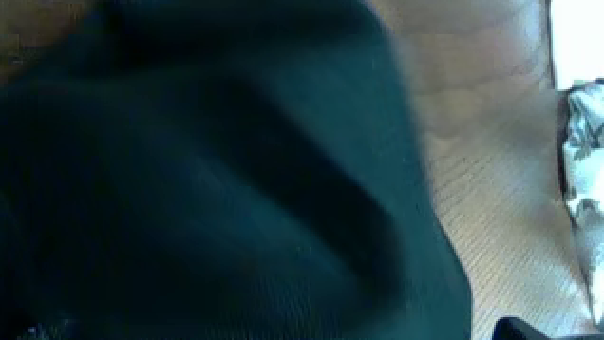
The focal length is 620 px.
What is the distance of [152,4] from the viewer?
122mm

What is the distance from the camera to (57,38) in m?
0.115

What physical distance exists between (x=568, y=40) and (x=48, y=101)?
39.9cm

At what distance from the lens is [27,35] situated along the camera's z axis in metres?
0.110

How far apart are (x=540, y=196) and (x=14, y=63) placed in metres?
0.356

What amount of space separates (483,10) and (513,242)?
0.130 meters

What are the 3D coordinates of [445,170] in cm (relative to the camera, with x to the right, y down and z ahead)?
(6.2, 0.0, 27.5)

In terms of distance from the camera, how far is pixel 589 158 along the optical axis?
42.4cm

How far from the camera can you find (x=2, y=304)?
8.8 cm

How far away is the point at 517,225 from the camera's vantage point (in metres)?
0.362

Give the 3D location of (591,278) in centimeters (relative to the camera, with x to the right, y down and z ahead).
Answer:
(22.3, 8.3, 49.9)

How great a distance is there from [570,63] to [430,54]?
216 millimetres

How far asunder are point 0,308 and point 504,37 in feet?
1.026

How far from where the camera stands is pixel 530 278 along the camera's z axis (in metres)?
0.384

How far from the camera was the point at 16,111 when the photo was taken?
3.73 inches

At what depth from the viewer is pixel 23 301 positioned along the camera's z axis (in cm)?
9.2

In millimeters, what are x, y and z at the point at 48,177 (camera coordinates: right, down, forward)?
(-40, 1, 96)
